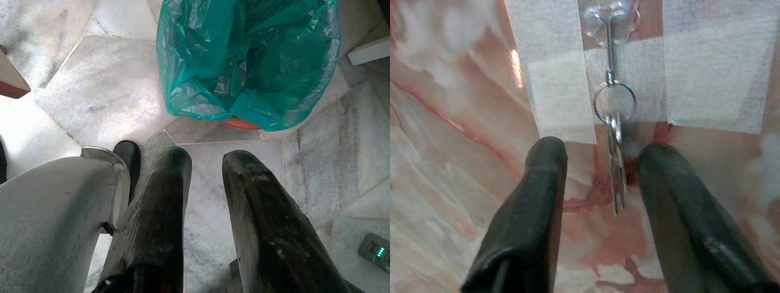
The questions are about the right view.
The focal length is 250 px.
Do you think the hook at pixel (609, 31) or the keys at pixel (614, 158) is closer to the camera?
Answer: The hook.
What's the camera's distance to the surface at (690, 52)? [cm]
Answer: 8.2 centimeters.
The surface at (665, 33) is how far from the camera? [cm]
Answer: 8.3 centimeters.
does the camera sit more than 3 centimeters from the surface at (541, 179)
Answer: Yep.
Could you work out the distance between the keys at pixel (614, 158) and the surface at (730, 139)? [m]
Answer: 0.047 meters.
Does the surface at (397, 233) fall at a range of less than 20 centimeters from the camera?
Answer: Nope.
